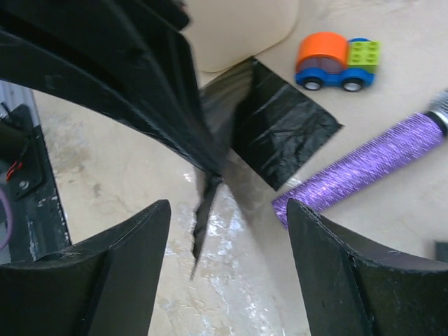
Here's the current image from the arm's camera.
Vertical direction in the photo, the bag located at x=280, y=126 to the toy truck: up.
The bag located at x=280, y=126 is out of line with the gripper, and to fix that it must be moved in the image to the left.
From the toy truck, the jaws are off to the left as seen in the photo.
